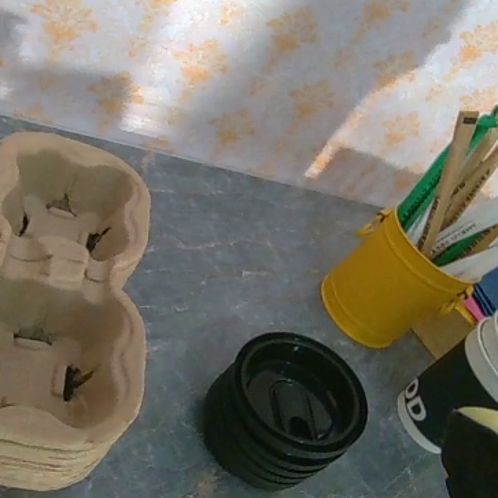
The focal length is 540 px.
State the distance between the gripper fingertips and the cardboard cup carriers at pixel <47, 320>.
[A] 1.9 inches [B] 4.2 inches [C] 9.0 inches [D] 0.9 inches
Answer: C
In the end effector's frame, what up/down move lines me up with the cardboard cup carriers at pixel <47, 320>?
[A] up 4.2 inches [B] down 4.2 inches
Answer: B
